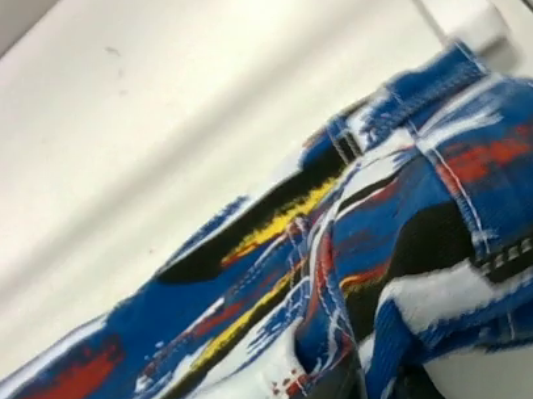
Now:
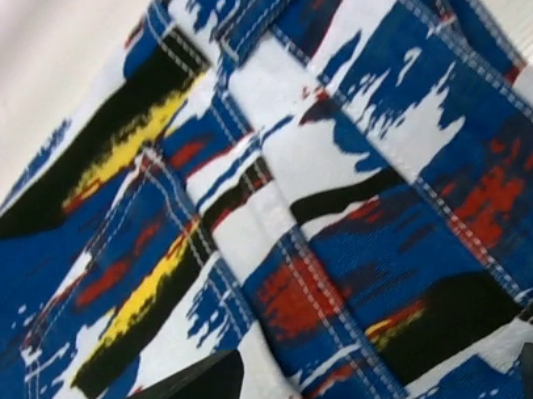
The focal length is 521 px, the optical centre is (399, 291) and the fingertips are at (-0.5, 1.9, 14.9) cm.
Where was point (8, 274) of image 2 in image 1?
[161, 314]
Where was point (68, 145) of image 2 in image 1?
[241, 215]
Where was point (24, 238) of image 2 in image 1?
[184, 285]
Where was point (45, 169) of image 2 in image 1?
[217, 232]
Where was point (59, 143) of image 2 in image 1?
[234, 213]
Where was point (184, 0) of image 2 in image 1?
[361, 114]
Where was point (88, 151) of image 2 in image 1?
[254, 220]
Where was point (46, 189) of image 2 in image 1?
[213, 248]
